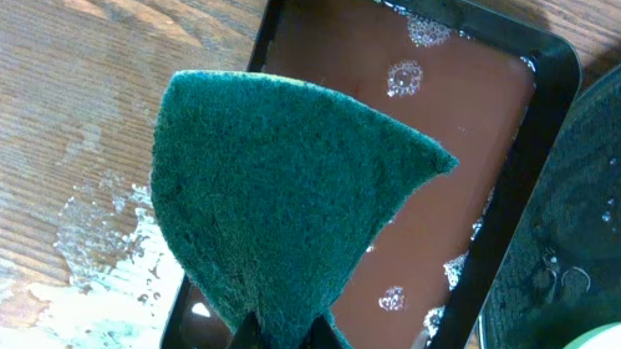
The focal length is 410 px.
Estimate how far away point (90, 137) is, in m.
0.263
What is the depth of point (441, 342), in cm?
28.4
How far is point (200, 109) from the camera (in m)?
0.093
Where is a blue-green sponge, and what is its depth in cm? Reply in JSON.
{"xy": [281, 216], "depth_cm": 8.7}
